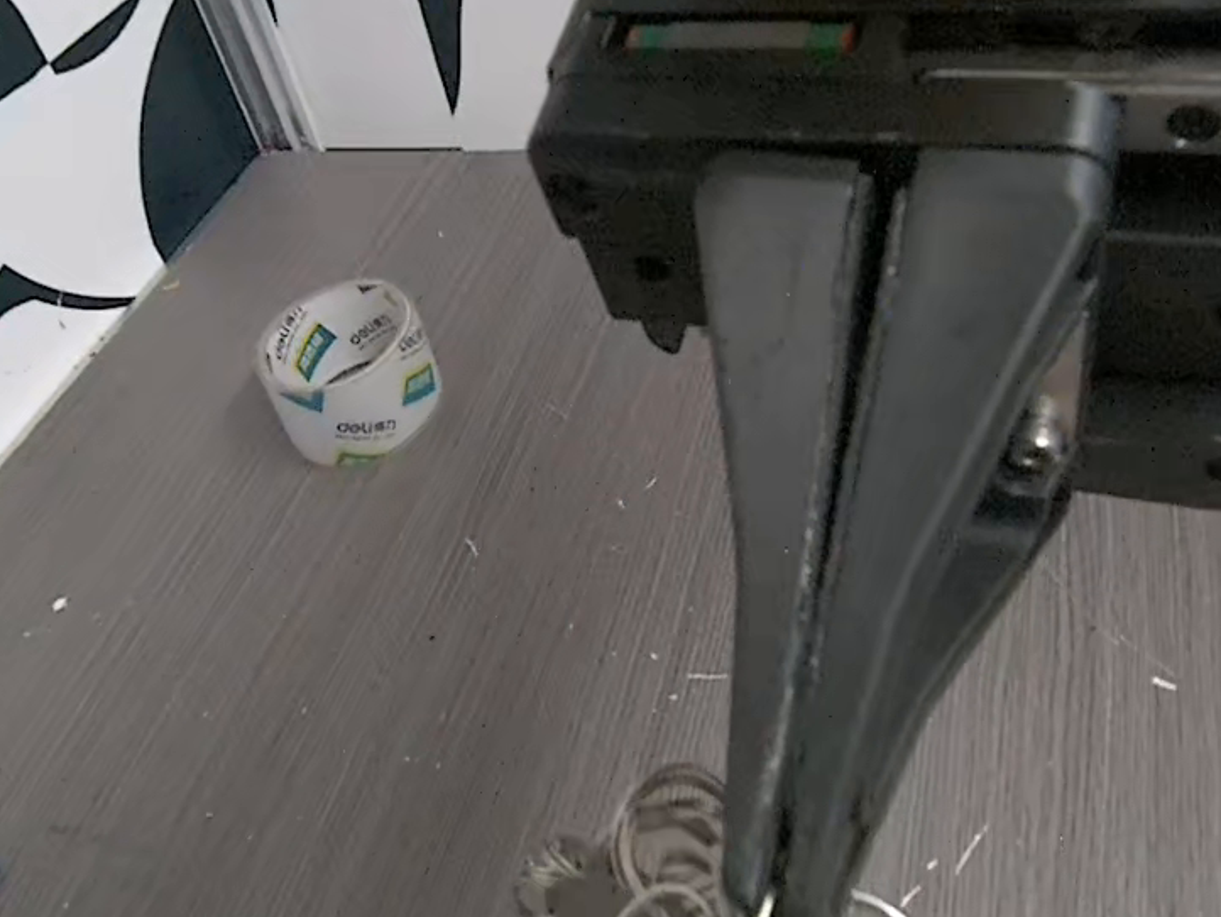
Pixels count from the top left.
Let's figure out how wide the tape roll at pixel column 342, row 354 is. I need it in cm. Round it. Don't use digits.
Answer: Eight centimetres.
